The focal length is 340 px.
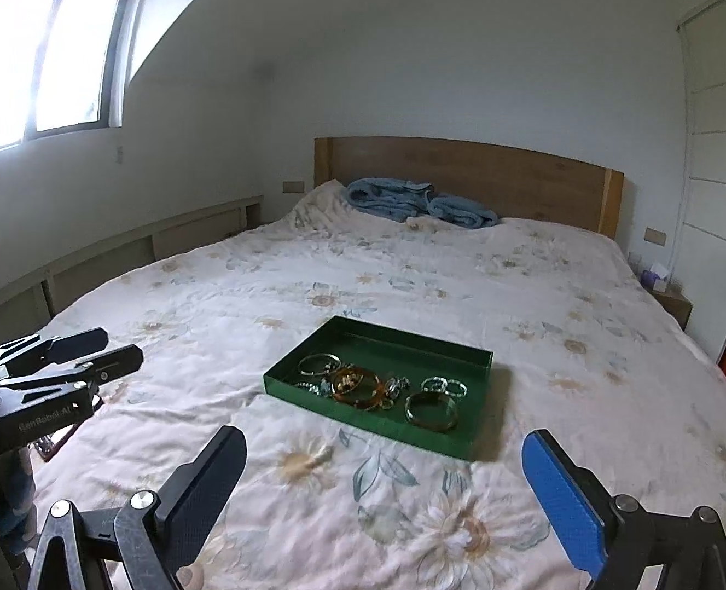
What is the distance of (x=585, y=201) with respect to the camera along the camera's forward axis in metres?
1.544

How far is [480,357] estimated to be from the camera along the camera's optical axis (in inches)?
21.08

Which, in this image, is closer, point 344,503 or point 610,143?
point 344,503

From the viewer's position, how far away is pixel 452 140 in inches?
68.12

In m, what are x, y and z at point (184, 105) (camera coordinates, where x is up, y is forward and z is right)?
(1.061, 1.459, -0.984)

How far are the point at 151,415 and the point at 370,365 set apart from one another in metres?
0.359

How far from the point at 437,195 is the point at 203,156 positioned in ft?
4.438

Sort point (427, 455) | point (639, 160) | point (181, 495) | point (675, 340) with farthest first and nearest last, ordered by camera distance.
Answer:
point (639, 160) → point (675, 340) → point (427, 455) → point (181, 495)

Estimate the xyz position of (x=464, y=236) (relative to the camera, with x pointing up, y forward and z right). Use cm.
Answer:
(27.0, 145.4, 44.8)

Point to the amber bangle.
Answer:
(358, 386)

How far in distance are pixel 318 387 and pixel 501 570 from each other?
35.2 cm

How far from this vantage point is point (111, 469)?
0.996 feet

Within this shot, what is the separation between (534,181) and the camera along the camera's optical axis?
5.328 ft

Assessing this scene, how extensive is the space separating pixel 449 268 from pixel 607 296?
1.764 ft

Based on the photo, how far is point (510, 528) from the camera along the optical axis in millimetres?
257

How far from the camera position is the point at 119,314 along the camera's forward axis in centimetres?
67.9

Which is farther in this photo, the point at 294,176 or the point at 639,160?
the point at 294,176

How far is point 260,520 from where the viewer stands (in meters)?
0.274
